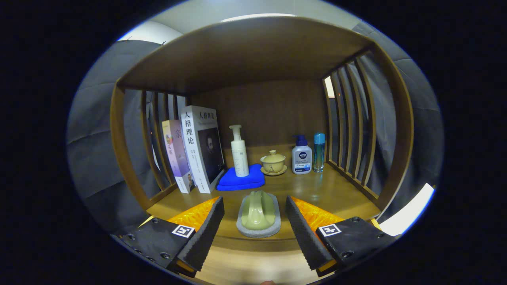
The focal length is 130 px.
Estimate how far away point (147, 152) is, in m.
0.251
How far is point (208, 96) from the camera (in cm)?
44.3
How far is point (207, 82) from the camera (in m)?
0.348
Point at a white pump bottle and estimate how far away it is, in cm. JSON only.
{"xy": [238, 147], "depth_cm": 36.8}
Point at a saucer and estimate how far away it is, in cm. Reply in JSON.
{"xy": [284, 169], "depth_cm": 39.5}
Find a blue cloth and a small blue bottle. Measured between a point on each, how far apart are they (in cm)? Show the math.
Blue cloth: pixel (231, 182), depth ≈ 33.2 cm
Small blue bottle: pixel (319, 137), depth ≈ 34.4 cm
Gap in the image plane ≈ 28.6 cm
Depth gap = 34.4 - 33.2 = 1.2 cm
Distance = √(gap in the image plane² + depth gap²) = √(28.6² + 1.2²) = 28.6 cm
